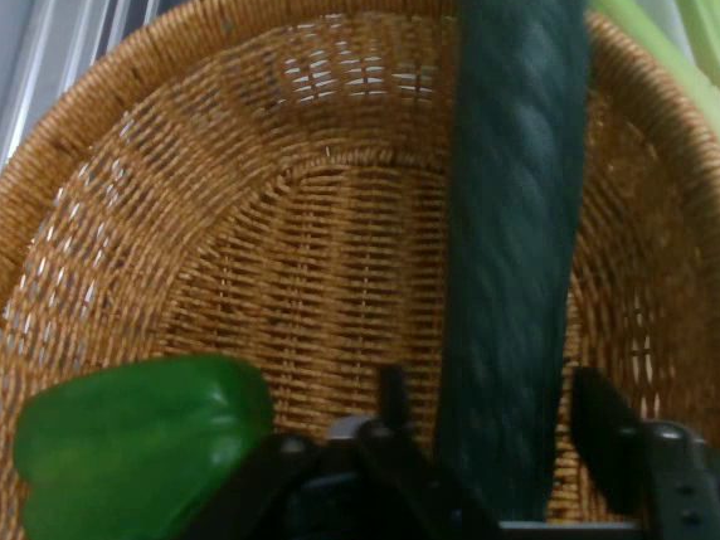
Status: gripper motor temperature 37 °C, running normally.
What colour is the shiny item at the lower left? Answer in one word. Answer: Green
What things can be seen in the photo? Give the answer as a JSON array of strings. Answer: ["bell pepper", "cucumber", "wicker basket", "gripper", "pale green stalks"]
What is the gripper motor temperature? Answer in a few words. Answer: 37 °C
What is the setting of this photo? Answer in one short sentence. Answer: It looks down into a round, woven brown basket.
Which of these two is further from the camera: pixel x=301, y=349, the green bell pepper @ x=136, y=462? Answer: pixel x=301, y=349
